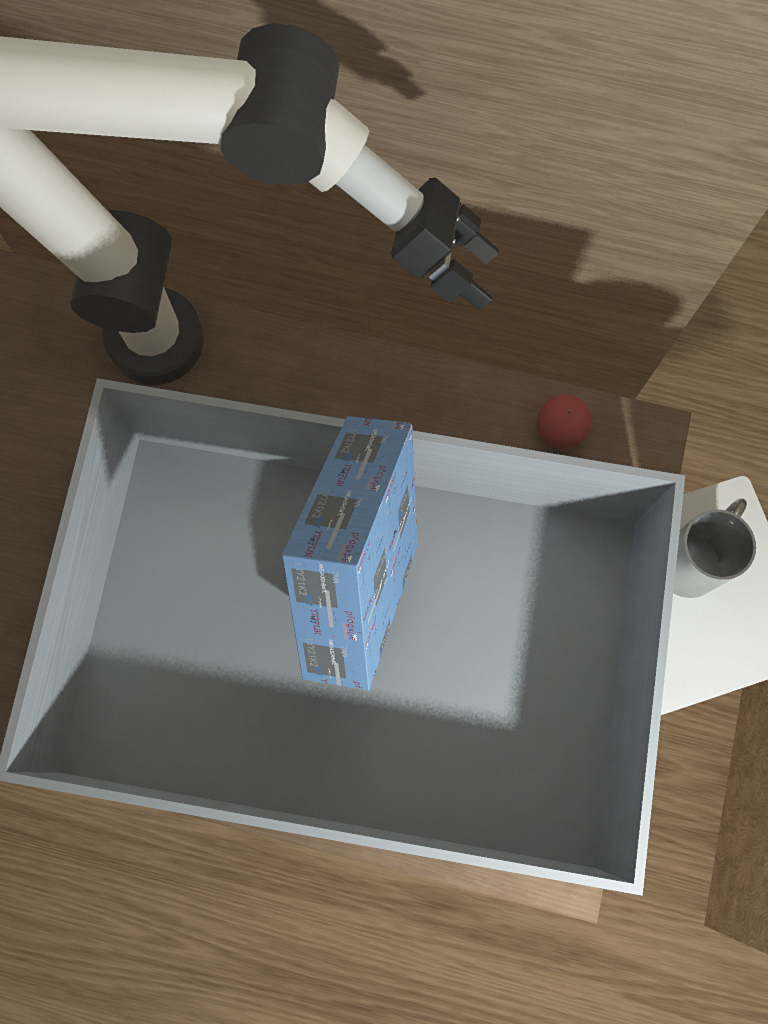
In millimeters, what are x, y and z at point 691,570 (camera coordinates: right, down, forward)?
(321, 61, 1077)

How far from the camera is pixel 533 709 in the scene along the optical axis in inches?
44.68

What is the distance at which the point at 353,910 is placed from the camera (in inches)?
66.54

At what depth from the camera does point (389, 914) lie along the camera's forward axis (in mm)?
1689

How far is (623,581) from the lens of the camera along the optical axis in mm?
1171

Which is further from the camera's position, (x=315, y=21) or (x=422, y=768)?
(x=422, y=768)

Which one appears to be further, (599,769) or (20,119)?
(599,769)

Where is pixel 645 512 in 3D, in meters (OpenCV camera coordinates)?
(0.289, 0.001, 1.141)

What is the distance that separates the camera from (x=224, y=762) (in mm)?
1117

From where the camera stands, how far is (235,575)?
3.833 feet

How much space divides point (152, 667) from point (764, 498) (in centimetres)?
121.0

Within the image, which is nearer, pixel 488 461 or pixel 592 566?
pixel 488 461

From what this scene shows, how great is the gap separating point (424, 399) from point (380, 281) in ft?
1.262

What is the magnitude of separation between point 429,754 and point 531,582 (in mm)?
223

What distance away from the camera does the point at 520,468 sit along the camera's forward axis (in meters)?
1.069

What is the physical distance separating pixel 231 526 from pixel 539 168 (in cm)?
53.9

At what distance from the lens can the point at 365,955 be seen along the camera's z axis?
5.490 feet
